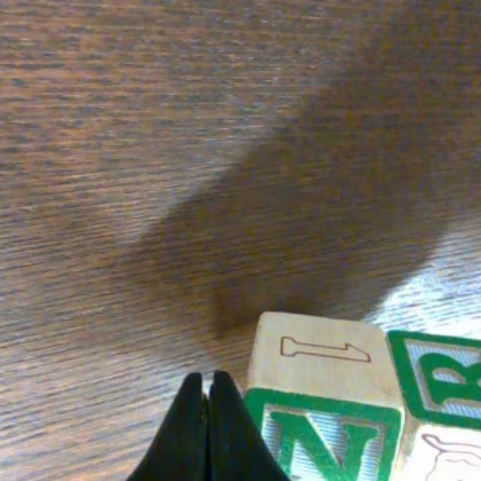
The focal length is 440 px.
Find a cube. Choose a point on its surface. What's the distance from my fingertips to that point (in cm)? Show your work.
Where the fingertips would meet: pixel (209, 395), depth ≈ 9.5 cm
Cube: pixel (324, 396), depth ≈ 8.1 cm
Ahead = object depth - fingertip depth = 8.1 - 9.5 = -1.4 cm
Right of the fingertips ≈ 2.2 cm
Down from the fingertips ≈ -0.5 cm
Distance = √(ahead² + right² + down²) = √((-1.4)² + 2.2² + (-0.5)²) = 2.7 cm
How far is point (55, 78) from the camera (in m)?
0.080
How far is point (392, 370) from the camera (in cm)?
8.8
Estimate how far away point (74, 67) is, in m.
0.080
